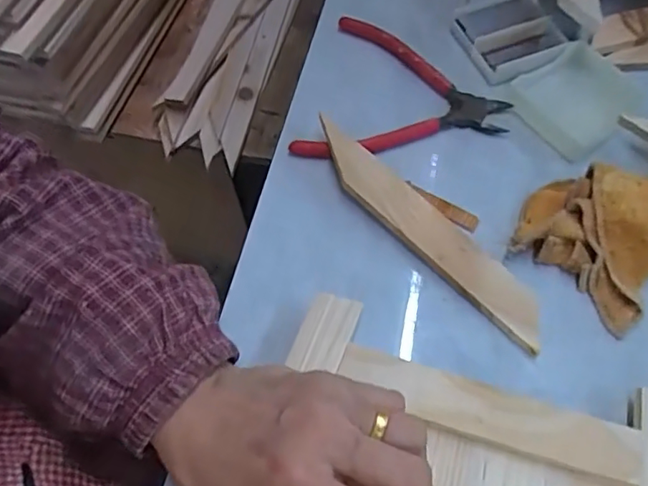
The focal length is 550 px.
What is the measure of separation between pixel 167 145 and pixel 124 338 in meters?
0.483

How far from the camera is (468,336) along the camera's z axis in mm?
315

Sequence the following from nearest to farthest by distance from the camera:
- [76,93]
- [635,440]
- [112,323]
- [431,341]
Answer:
[112,323] < [635,440] < [431,341] < [76,93]

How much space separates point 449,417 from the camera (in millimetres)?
278

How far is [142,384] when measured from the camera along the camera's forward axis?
0.815 feet

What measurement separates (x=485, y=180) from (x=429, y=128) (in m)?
0.055

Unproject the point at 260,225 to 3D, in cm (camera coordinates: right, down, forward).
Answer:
(-4.0, -1.1, 35.5)

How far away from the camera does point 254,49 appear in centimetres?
75.2

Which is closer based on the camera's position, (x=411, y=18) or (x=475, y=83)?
(x=475, y=83)

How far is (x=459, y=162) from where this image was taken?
1.221ft

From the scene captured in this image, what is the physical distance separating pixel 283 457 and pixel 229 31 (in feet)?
2.209

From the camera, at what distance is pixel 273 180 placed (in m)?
0.372

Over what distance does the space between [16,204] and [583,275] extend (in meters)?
0.301

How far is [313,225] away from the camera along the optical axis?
35.5 centimetres

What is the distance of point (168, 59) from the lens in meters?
0.755

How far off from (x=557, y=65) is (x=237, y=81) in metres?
0.443

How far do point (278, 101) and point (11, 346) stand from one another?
52.8cm

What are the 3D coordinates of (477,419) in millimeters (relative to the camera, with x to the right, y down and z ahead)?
(79, 90, 277)

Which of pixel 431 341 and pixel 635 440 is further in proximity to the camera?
pixel 431 341

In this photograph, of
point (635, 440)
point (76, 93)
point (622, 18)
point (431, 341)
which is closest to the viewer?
point (635, 440)

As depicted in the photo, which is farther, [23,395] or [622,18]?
[622,18]

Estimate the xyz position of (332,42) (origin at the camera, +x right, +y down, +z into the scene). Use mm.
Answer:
(8, -159, 443)

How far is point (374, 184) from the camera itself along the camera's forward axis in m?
0.342
